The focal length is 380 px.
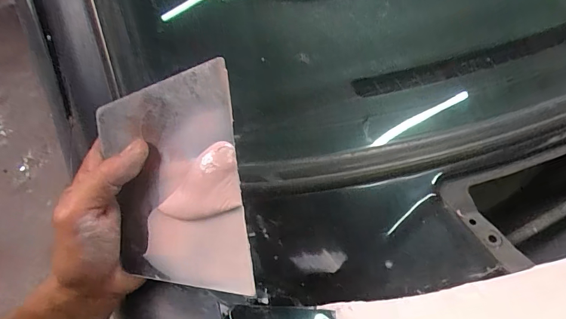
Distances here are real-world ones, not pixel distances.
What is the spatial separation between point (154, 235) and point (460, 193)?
0.832ft

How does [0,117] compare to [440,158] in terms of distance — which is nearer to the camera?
[440,158]

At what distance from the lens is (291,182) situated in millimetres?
314

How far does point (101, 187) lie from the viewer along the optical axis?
0.231m

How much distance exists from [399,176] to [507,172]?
0.108 metres

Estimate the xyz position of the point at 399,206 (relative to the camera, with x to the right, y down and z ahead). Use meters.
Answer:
(0.095, 0.038, 0.315)

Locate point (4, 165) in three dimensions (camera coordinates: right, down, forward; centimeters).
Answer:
(-138.8, 2.8, 191.3)

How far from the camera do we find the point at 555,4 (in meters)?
0.606

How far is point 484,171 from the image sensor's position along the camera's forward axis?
339 millimetres

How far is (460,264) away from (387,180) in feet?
0.278

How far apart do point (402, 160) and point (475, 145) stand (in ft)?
0.223

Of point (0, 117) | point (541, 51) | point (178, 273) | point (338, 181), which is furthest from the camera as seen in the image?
point (0, 117)

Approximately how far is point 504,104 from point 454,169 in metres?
0.082

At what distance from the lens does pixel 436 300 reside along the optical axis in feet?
0.871

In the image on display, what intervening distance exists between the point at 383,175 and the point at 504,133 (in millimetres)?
119

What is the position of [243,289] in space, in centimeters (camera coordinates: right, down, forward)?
(-2.5, 8.1, 24.0)

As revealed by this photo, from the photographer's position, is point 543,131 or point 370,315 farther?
point 543,131

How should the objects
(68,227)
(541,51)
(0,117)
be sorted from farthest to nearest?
(0,117)
(541,51)
(68,227)

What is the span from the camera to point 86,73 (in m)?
0.359

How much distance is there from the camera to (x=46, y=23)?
0.379 metres

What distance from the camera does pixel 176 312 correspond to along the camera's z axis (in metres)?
0.281

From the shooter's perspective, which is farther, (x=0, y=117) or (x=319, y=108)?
(x=0, y=117)

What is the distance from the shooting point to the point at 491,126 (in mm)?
338
